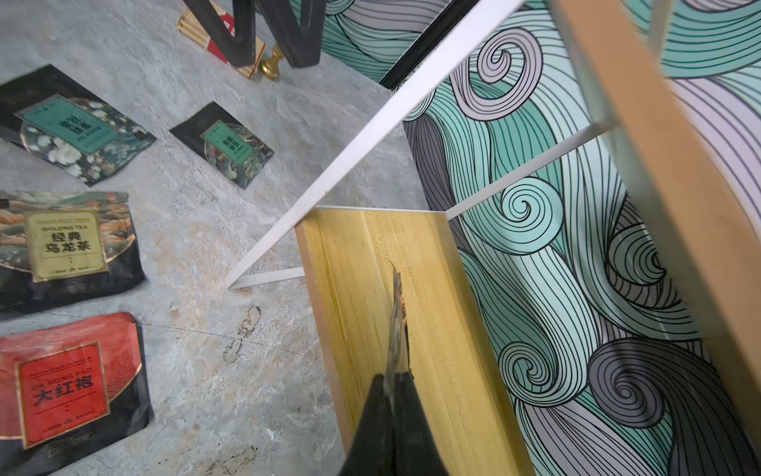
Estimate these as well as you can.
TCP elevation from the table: 23.4 cm.
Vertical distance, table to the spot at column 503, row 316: 6.7 cm.
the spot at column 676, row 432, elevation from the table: 25.8 cm.
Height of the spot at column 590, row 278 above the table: 23.1 cm.
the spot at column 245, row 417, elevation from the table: 0.0 cm.
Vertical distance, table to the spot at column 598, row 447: 14.9 cm.
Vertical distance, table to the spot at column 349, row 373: 16.3 cm.
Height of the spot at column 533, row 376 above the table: 8.4 cm.
